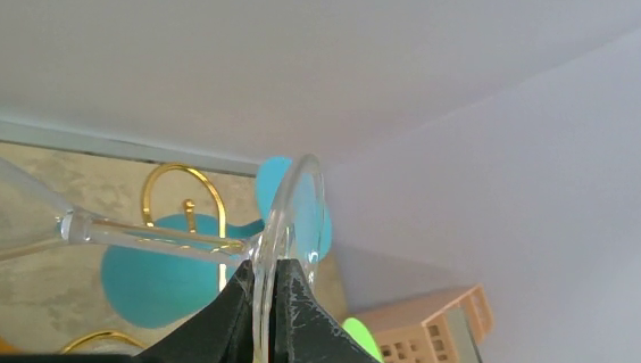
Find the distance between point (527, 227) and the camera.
904 mm

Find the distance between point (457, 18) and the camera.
636 mm

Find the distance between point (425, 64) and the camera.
741 mm

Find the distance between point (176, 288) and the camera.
366 mm

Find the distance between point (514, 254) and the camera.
912 mm

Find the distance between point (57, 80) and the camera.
510 mm

